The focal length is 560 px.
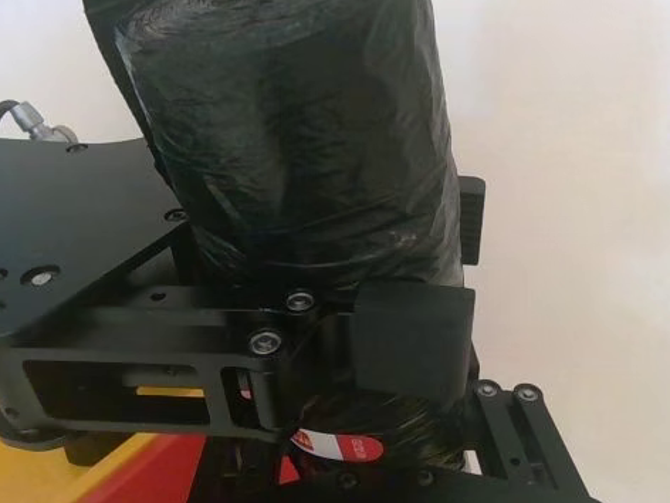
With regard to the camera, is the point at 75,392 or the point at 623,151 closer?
the point at 75,392

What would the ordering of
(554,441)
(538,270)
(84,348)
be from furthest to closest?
(538,270) → (554,441) → (84,348)

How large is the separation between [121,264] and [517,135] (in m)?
0.181

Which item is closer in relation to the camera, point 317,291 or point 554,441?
point 317,291

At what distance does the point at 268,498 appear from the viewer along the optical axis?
11.4cm

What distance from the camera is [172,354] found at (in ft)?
0.324

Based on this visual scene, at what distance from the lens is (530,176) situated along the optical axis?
240mm

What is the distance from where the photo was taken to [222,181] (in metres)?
0.095

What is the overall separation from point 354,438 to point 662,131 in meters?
0.172

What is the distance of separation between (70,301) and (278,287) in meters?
0.039

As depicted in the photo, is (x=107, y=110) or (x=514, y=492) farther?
(x=107, y=110)

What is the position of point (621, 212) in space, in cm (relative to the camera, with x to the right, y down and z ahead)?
(11.8, -1.6, 22.5)

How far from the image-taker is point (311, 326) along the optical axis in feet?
0.336

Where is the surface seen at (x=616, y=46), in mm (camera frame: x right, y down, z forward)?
(106, -78, 205)

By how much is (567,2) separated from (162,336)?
0.644 ft

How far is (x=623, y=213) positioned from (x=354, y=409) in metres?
0.166

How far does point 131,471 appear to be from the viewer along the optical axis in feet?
1.126

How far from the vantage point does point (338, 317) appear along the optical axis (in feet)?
0.338

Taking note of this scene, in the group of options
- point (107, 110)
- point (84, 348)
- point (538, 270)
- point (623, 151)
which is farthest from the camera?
point (107, 110)

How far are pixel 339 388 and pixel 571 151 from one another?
166 millimetres

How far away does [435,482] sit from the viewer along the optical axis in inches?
4.50

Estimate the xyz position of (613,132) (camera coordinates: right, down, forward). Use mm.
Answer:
(111, -47, 216)

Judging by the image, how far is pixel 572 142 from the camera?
0.740 ft
